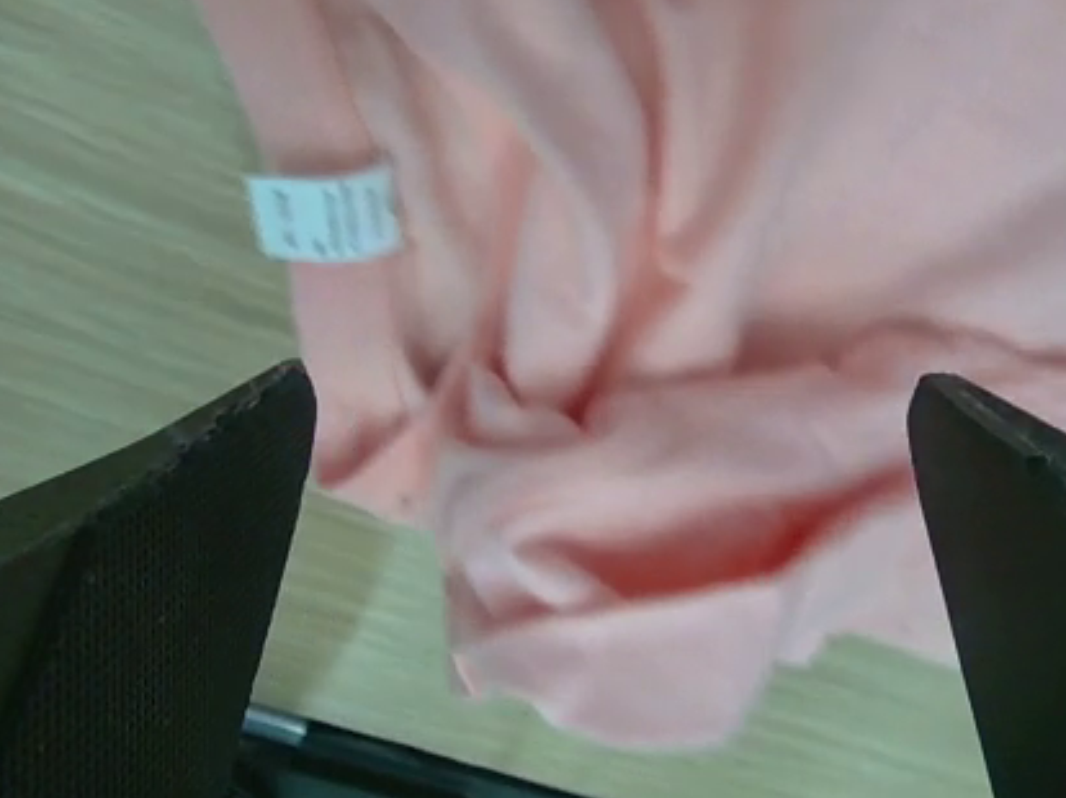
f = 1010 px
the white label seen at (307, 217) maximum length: 0.03m
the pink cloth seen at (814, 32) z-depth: 0.25m
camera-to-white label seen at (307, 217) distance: 0.25m
